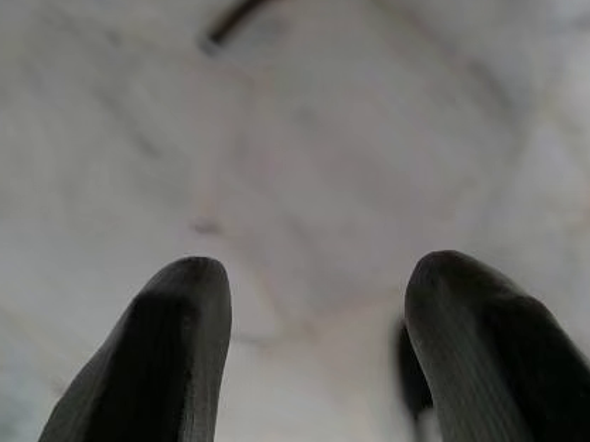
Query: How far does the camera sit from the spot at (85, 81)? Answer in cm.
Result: 77.2 cm
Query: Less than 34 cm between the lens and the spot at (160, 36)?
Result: no
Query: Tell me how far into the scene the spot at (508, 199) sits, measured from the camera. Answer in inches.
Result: 24.4 in
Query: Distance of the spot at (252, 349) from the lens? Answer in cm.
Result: 62.6 cm
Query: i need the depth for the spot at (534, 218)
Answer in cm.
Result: 61.2 cm
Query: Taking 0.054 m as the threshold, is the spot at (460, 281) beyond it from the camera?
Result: yes
